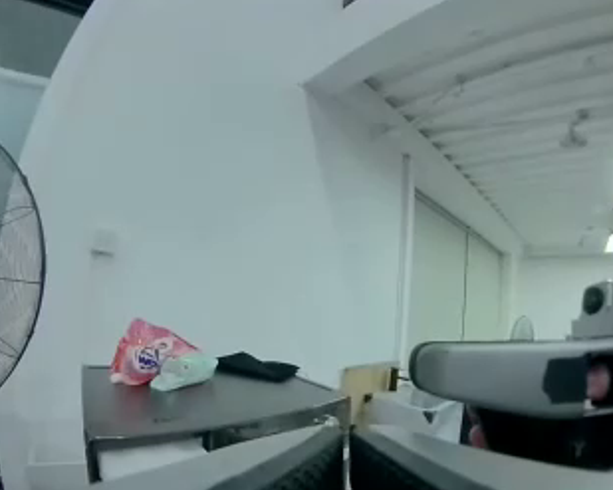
Input: Do you have the machine in sight?
Output: yes
